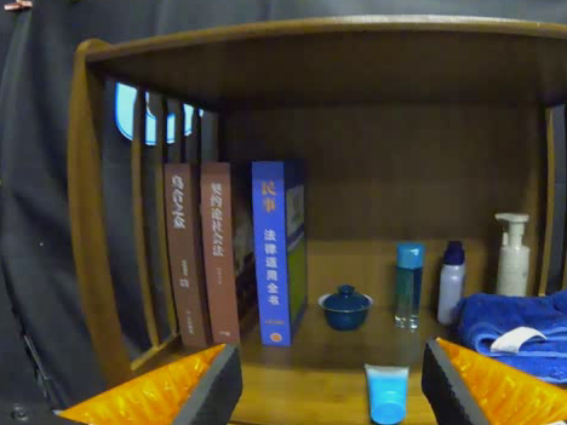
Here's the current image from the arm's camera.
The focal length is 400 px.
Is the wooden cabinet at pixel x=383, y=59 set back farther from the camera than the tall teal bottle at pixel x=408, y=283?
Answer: No
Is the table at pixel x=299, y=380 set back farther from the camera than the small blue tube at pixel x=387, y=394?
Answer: Yes
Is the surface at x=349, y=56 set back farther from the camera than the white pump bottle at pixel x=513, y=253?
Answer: No
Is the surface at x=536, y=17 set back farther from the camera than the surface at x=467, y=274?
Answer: Yes
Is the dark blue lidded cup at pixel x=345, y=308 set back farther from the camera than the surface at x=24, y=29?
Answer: No
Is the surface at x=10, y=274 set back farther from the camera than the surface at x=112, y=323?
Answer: Yes
